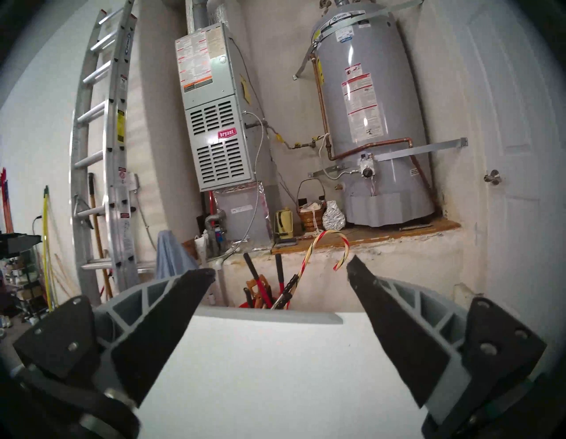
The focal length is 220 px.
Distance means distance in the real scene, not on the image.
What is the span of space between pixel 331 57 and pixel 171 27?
4.967ft

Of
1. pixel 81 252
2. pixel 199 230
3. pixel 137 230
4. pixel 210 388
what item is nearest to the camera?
pixel 210 388

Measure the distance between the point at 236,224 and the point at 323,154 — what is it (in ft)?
3.220

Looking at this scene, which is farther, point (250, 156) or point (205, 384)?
point (250, 156)

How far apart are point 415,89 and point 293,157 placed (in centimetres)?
105.5

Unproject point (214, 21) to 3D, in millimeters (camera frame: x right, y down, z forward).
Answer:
(-466, -1377, 1310)

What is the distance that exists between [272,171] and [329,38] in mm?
1035

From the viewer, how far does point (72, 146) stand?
1.088 m

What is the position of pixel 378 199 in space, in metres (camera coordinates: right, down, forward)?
(0.566, -0.086, 1.198)

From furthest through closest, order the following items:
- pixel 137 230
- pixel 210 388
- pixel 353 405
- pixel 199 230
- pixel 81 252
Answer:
pixel 199 230
pixel 137 230
pixel 81 252
pixel 210 388
pixel 353 405

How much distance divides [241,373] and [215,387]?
36 millimetres

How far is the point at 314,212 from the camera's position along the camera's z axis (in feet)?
4.881

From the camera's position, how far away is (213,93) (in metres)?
1.208

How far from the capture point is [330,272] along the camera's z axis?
1253 millimetres

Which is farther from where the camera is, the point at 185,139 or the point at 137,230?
the point at 185,139

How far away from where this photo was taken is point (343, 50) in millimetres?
1198

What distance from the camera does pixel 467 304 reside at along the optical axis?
102.2 cm

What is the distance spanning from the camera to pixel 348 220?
149.4 centimetres

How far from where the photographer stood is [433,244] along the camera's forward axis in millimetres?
1131

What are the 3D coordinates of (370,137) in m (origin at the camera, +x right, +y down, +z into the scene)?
(0.537, -0.453, 1.228)

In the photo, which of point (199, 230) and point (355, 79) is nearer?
point (355, 79)

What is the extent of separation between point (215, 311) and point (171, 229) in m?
1.179

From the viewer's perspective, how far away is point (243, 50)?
4.901 ft
